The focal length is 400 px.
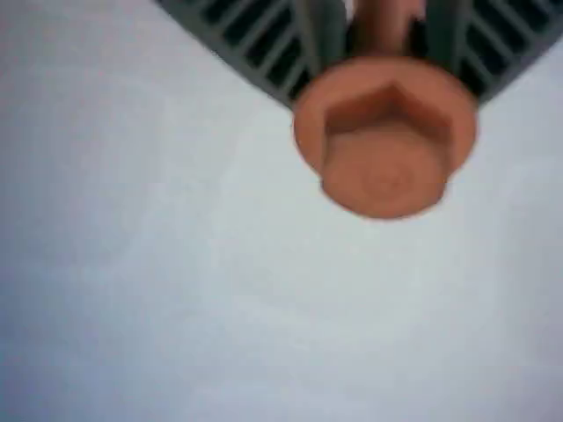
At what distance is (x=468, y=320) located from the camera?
242mm

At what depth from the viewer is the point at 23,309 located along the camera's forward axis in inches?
9.36

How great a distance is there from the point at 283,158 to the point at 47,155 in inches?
4.77

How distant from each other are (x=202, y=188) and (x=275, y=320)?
0.303 feet

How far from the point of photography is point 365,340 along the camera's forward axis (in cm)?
24.7

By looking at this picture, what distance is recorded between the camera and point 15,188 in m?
0.212

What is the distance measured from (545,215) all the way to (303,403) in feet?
0.603

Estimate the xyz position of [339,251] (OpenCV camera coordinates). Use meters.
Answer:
(0.038, 0.025, 0.226)

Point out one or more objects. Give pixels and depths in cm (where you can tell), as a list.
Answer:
- white sheet (133, 265): 22.9 cm
- bolt (384, 145)

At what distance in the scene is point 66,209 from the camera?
21.6 centimetres

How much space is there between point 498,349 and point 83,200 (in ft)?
0.857

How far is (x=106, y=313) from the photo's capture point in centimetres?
24.0

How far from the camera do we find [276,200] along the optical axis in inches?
8.51

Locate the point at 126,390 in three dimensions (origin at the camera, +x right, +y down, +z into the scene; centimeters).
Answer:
(-9.4, 11.9, 25.9)

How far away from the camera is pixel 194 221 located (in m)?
0.220
